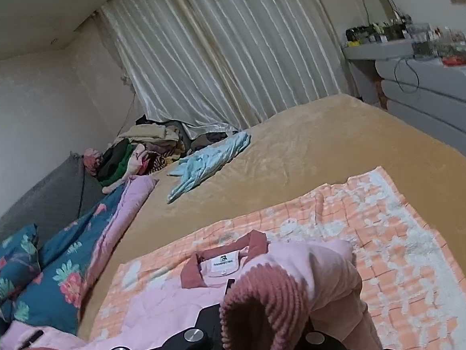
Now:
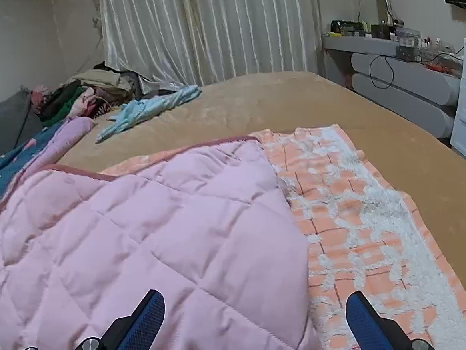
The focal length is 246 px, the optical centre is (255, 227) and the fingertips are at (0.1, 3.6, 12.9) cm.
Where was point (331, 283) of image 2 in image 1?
[386, 312]
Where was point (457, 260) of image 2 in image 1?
out of view
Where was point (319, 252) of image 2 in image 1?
[378, 291]
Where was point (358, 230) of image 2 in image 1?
[403, 269]
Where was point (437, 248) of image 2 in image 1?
[461, 273]
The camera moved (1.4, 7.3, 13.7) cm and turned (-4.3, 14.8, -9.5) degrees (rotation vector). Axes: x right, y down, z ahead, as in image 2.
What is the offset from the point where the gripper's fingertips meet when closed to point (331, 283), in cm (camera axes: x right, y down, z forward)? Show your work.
Same point in image 1: (386, 312)
Lens distortion: too large to triangulate
Depth ≈ 23.6 cm
Right of the camera ≈ 7.6 cm
Down from the camera ≈ 5.6 cm
From the fingertips = (right, down, depth) − fingertips = (7.6, 5.6, 23.6) − (0.1, 3.6, 12.9) = (7.5, 2.0, 10.7) cm
Would closing now pinch that exact spot? no
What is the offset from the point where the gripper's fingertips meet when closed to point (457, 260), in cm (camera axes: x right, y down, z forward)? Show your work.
Same point in image 1: out of view, so can't triangulate
Depth ≈ 21.9 cm
Right of the camera ≈ 24.2 cm
Down from the camera ≈ 3.9 cm
From the fingertips = (right, down, depth) − fingertips = (24.2, 3.9, 21.9) − (0.1, 3.6, 12.9) = (24.1, 0.3, 9.0) cm
Would closing now pinch that exact spot? no
